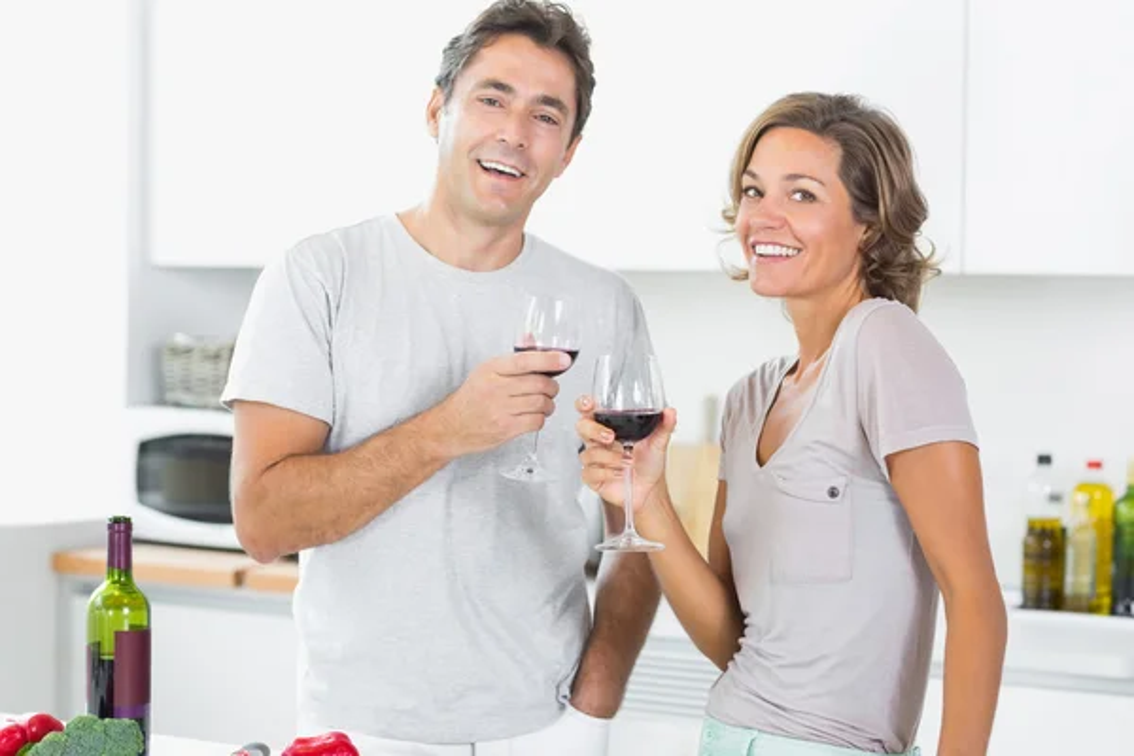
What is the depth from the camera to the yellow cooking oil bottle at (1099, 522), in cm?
321.9
